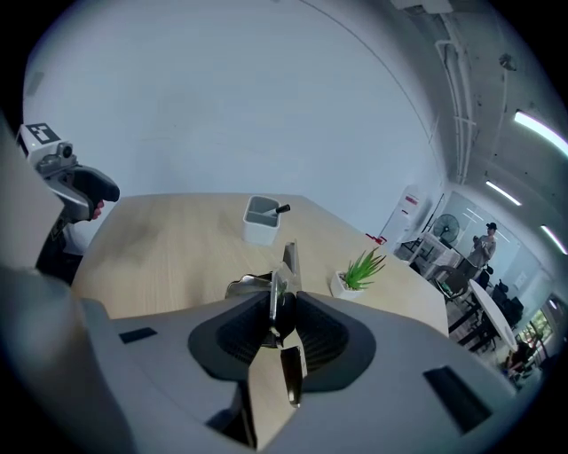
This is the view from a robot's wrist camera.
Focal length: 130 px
Operator: How far are point 192,317 and point 305,166 from each other?
Options: 46.4cm | 97.7cm
Robot: 97.7cm
Operator: How far does point 200,162 lie from the point of view of this shot?
Options: 63.4cm | 131.2cm | 30.6cm
Robot: 63.4cm
Operator: If you measured from the camera, would point 192,317 or point 341,125 be closer?
Options: point 341,125 | point 192,317
Robot: point 192,317
Operator: Need depth of point 287,130 from the camera.
Options: 108.2cm | 31.1cm | 71.4cm | 47.1cm
Robot: 71.4cm
Operator: what is distance of point 177,254 to the camera
Options: 12.8cm | 47.9cm | 24.7cm | 6.6cm
Robot: 24.7cm
Operator: Looking at this photo, what's the depth of point 310,234?
Options: 48.8cm | 323.1cm | 172.1cm | 91.7cm
Robot: 48.8cm
